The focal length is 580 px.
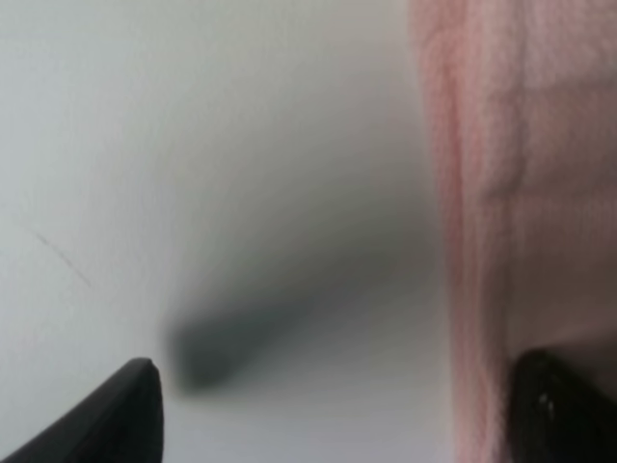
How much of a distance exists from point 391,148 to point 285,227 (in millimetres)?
25

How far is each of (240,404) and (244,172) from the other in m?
0.056

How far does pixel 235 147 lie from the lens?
0.103 metres

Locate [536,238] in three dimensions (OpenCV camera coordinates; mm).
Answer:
(39, 1, 104)

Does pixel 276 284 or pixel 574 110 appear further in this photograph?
pixel 276 284

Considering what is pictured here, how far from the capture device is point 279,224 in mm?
110

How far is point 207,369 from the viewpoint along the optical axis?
0.423ft

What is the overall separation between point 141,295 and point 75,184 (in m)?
0.026

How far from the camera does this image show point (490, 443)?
127 mm

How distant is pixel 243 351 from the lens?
126mm

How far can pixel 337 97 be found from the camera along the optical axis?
0.099 metres

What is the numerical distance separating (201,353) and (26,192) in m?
0.048

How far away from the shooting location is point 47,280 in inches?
4.69

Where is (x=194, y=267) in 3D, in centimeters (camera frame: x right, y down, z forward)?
(-2.4, 0.6, 11.6)

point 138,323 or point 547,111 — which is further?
point 138,323

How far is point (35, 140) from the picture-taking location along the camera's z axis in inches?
4.16

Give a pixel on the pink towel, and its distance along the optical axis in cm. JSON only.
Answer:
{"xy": [521, 193], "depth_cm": 10.0}
